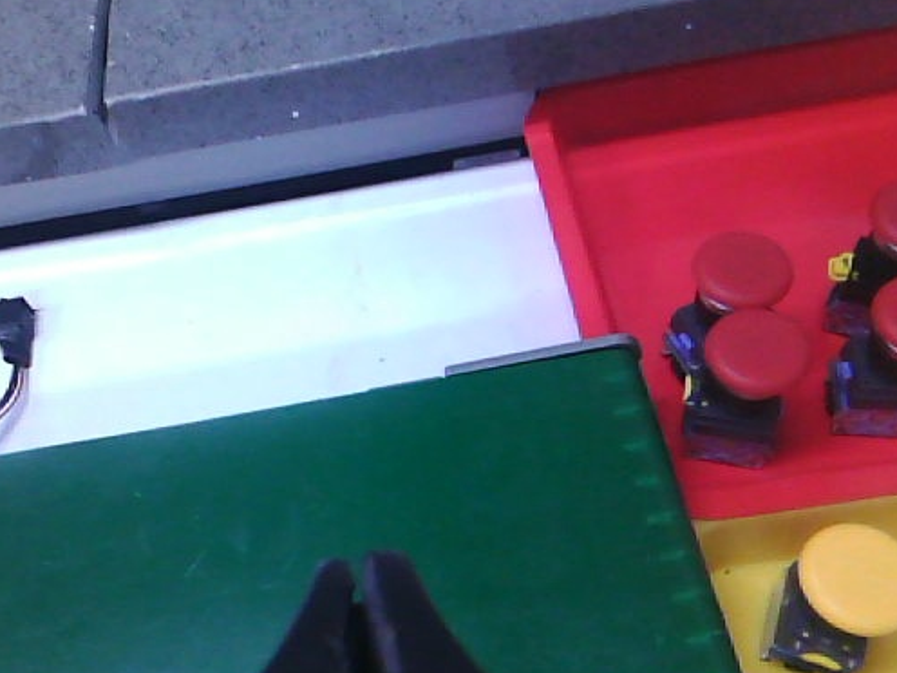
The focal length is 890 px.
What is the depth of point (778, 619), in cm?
34.0
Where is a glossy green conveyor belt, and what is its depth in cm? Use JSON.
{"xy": [18, 632], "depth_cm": 33.5}
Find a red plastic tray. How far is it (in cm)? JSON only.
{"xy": [778, 142], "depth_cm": 48.1}
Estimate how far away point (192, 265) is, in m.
0.50
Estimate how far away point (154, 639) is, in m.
0.33
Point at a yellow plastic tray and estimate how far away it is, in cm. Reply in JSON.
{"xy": [749, 550], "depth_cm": 37.0}
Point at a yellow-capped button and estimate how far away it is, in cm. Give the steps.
Location: (861, 581)
Edges: (836, 627), (883, 533)
Size in the image = √((883 - 836)² + (627 - 533)²) = 105 px
Actual size ≈ 3.6 cm
Distance from the camera = focal length · actual size / size in the image = 890 · 3.6 / 105 = 30.5 cm
